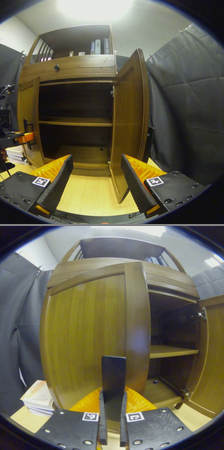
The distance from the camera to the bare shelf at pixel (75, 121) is 0.49 metres.
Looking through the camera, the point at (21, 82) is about 0.38 metres away.
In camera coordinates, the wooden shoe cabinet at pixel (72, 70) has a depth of 0.42 metres.
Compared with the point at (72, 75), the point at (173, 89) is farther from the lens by 0.42 metres.
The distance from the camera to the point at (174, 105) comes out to 0.82 metres.
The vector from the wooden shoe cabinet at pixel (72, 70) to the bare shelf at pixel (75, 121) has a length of 0.30 metres.
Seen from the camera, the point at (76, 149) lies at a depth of 0.71 metres.
